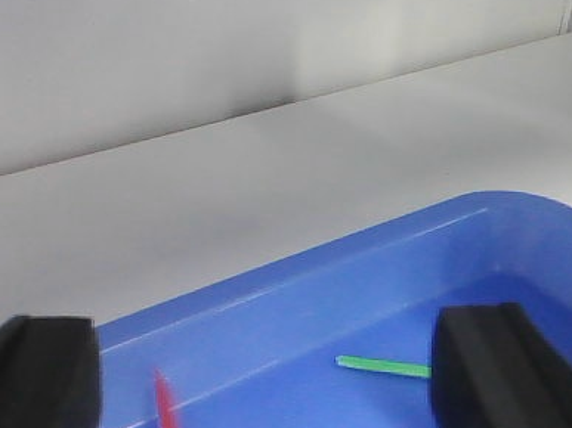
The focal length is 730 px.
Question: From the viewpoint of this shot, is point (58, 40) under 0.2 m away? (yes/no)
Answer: No.

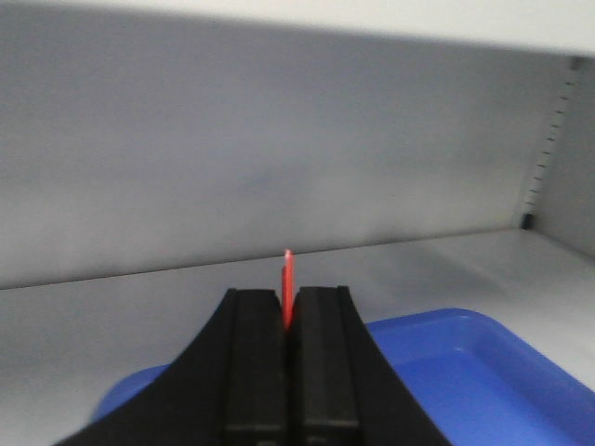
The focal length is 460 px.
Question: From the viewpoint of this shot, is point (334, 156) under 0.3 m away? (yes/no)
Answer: No.

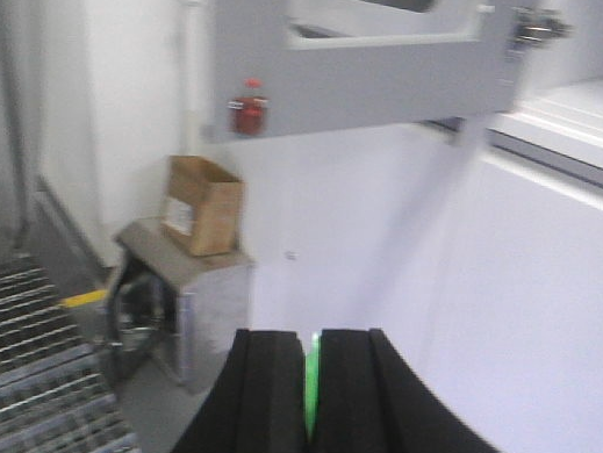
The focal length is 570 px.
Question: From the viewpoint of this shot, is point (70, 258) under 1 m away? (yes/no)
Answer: No.

